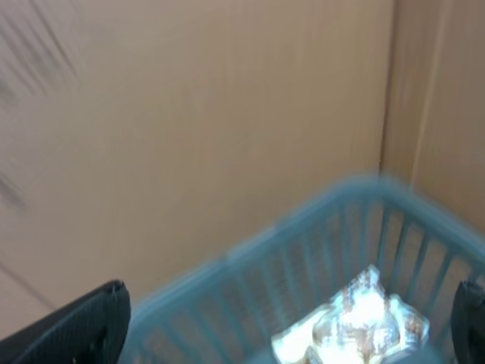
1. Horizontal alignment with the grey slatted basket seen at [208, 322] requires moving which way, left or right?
left
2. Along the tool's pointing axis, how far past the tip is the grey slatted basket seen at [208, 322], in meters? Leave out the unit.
0.233
